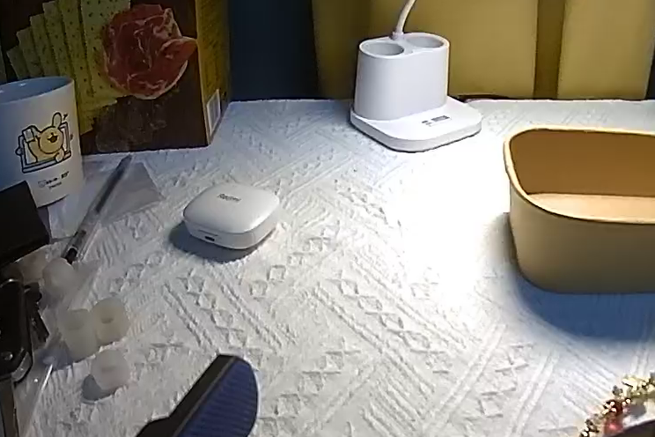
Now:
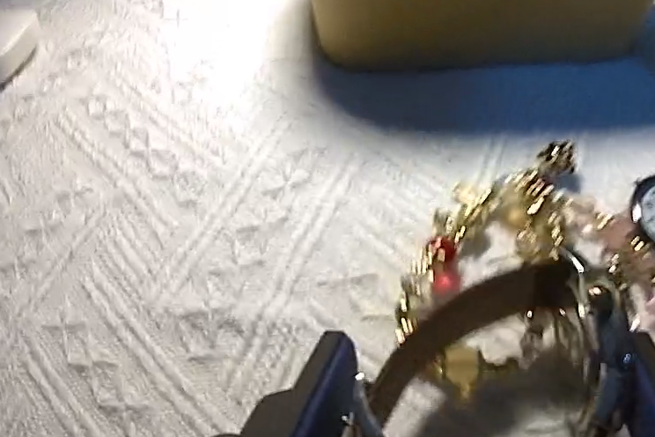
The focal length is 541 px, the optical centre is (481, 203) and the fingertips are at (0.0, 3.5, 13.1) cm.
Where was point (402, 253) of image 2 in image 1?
[591, 414]
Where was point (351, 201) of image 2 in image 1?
[556, 381]
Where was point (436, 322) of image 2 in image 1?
out of view
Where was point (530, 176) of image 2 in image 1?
out of view
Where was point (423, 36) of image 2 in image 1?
[596, 272]
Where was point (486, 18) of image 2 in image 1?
[639, 261]
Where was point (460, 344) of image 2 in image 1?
out of view
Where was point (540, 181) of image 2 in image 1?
out of view
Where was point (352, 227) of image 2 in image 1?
[558, 397]
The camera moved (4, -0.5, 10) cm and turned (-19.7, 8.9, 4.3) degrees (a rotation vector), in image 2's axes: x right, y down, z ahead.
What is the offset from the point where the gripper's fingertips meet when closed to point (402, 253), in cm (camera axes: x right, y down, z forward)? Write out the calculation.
Same point in image 1: (591, 414)
Lens distortion: too large to triangulate
Estimated depth ≈ 15.9 cm
Right of the camera = (x − centre x) × depth / focal length = (402 − 481) × 15.9 / 541 = -2.3 cm
Down from the camera = (y − centre y) × depth / focal length = (253 − 203) × 15.9 / 541 = 1.5 cm
From the fingertips = (right, down, depth) − fingertips = (-2.3, 1.5, 15.9) − (0.0, 3.5, 13.1) = (-2.3, -2.0, 2.8) cm
Between the fingers? no
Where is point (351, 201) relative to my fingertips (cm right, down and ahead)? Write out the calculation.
Same point in image 1: (556, 381)
Lens distortion: small
Corrected for the turn = (556, 381) rotated by (19.7, -8.9, -4.3) degrees = (475, 185)
Shift in x = 475 − 351 = 124 px
Pixels from centre = 475 − 481 = -6 px
Depth = (focal length × move right − pixels from centre × move ahead) / shift = (541 × 4 − (-6) × 10) / 124 = (2164 − (-60)) / 124 = 2224 / 124 = 17.9 cm
Right of the camera = (x − centre x) × depth / focal length = (351 − 481) × 17.9 / 541 = -4.3 cm
Down from the camera = (y − centre y) × depth / focal length = (201 − 203) × 17.9 / 541 = -0.1 cm
From the fingertips = (right, down, depth) − fingertips = (-4.3, -0.1, 17.9) − (0.0, 3.5, 13.1) = (-4.3, -3.6, 4.8) cm
Between the fingers? no
